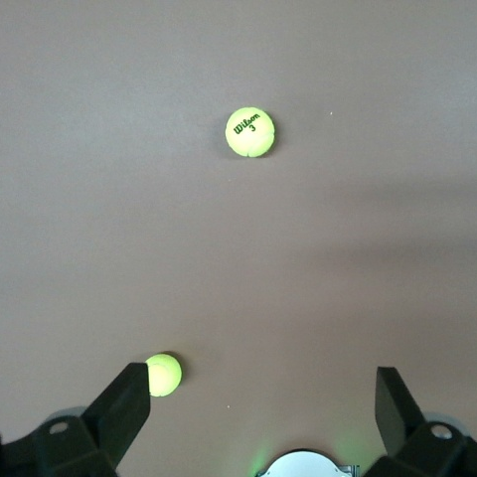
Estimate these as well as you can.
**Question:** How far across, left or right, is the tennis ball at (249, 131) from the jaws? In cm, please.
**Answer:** Roughly 4.1 cm left.

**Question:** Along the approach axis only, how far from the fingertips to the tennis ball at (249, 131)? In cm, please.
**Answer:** About 37.3 cm along the axis.

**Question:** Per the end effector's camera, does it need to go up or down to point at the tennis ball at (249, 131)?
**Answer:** Go up.

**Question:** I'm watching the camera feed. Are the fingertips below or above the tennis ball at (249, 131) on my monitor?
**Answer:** In the photo, the fingertips are below the tennis ball at (249, 131).

